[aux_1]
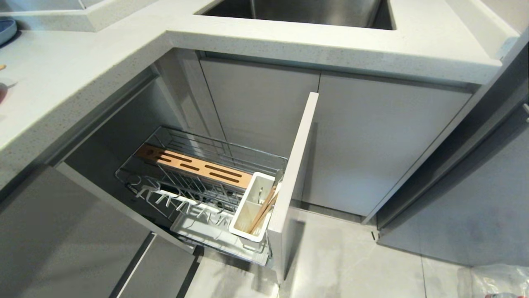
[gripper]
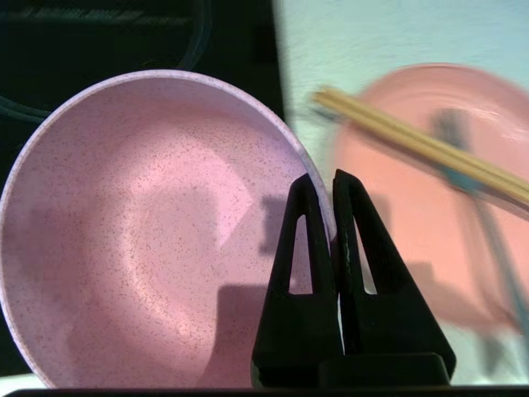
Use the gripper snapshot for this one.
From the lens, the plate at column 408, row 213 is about 24 cm away.
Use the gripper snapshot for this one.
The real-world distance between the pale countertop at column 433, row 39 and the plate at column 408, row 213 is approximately 17 cm.
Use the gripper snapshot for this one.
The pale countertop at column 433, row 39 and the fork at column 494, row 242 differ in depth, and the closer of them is the fork.
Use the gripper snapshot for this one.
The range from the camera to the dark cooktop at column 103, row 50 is 28 cm.
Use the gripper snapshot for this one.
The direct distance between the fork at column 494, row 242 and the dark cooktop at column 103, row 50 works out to 31 cm.
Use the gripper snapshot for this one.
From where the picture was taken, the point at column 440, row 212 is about 24 cm away.
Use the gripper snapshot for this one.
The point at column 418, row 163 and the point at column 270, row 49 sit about 15 cm from each other.
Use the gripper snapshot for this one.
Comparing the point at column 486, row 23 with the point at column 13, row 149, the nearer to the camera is the point at column 13, row 149.
